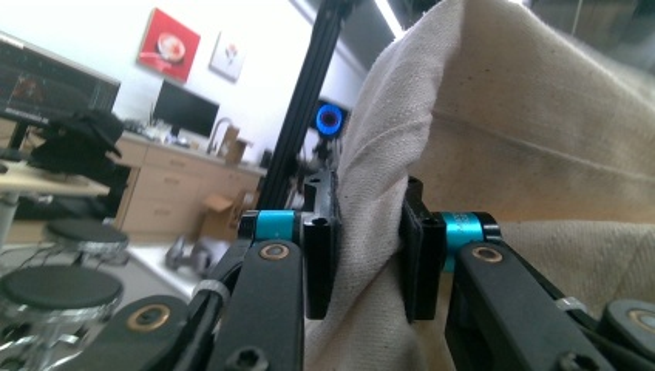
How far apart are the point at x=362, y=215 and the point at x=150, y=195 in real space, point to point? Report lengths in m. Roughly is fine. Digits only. 3.1
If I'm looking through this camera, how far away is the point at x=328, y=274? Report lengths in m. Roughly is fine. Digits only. 0.1
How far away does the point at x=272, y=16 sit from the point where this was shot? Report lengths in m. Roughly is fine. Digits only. 4.0
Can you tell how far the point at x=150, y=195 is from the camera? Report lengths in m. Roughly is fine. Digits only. 2.8
